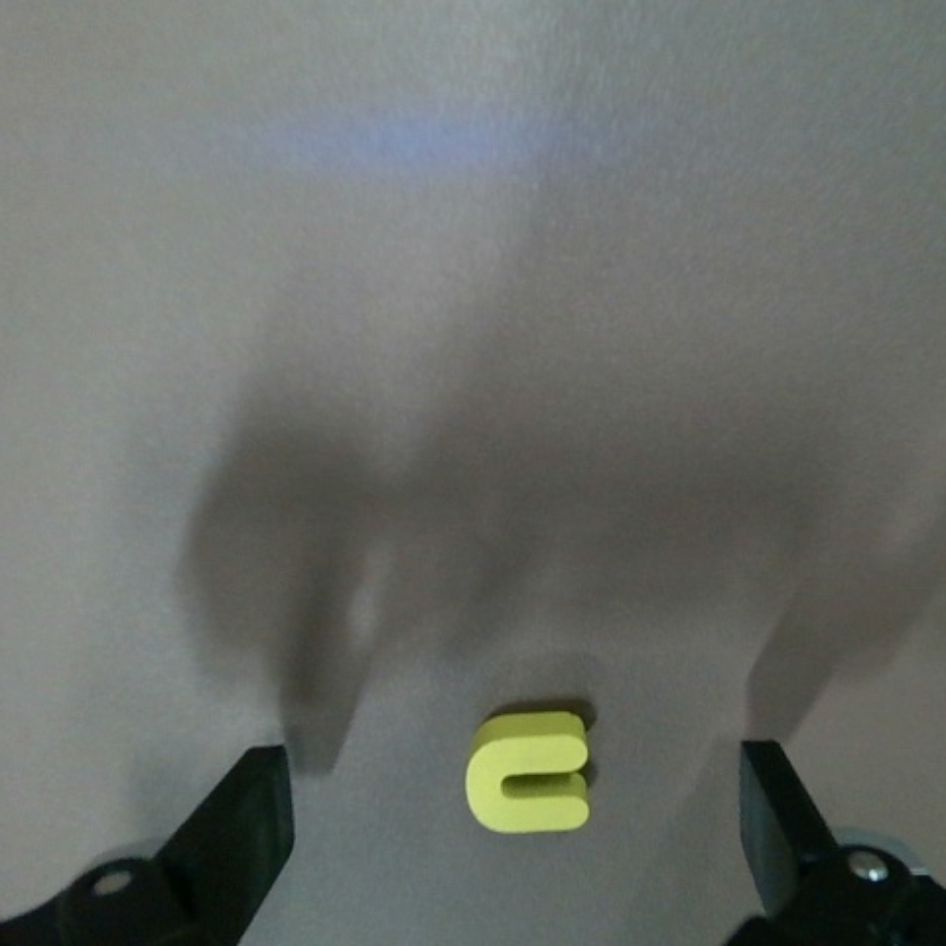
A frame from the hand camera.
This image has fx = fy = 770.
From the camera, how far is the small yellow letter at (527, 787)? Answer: Approx. 0.152 metres.
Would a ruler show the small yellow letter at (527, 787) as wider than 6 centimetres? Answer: No.
